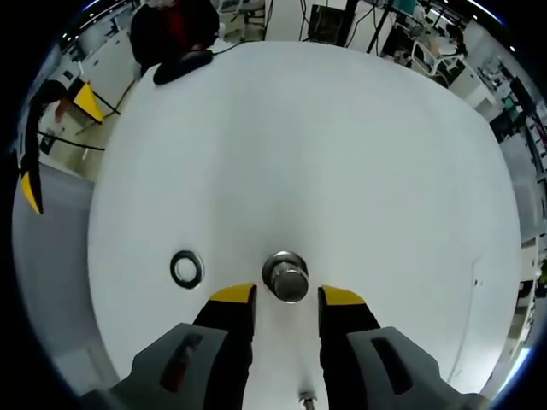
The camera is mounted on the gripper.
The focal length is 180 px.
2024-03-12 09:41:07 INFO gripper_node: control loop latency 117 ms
What's the camera's distance to the spot at pixel 326,167? Give it in inches.
6.7
Which sits in front relative to the camera, the spot at pixel 425,195 or the large bolt seen at 285,278?
large bolt seen at 285,278
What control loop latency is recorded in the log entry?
117 ms
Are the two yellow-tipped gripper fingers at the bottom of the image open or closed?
Open
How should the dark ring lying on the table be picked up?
Grip it gently by its outer edge.
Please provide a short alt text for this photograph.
A robotic gripper is positioned over a white table holding a few small parts in a cluttered room.
